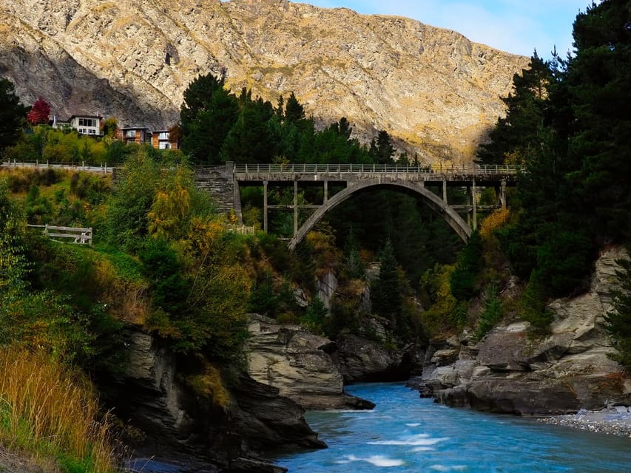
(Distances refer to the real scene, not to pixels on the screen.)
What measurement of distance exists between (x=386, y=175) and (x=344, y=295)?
10.4m

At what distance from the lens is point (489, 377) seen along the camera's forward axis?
32884 millimetres

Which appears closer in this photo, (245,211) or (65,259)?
(65,259)

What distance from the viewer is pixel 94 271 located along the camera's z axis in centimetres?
1858

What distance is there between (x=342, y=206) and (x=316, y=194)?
2962 mm

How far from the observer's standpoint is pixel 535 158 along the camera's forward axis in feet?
144

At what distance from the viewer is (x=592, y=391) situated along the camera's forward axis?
2919cm

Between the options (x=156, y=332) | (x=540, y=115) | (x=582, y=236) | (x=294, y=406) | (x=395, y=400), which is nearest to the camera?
(x=156, y=332)

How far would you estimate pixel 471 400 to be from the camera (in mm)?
33022

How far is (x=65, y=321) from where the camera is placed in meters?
14.1

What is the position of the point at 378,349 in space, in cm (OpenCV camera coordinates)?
(466, 840, 5740)

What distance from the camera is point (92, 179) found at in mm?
58965

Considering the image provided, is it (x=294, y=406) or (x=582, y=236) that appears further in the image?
(x=582, y=236)

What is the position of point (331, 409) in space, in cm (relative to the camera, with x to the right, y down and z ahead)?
(72, 759, 3405)

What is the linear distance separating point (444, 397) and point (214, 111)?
50.0 m

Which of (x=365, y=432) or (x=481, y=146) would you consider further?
(x=481, y=146)

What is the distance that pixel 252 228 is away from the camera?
5365 cm

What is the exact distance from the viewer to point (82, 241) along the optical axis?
2383 cm

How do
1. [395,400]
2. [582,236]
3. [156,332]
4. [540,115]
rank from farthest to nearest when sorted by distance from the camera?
[540,115] → [395,400] → [582,236] → [156,332]

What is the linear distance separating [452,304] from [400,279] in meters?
9.36

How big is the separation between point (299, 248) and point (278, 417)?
3828 centimetres

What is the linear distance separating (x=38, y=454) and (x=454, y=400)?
28.1 meters

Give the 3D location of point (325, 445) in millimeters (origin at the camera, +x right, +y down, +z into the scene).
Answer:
(282, 6009, 22400)
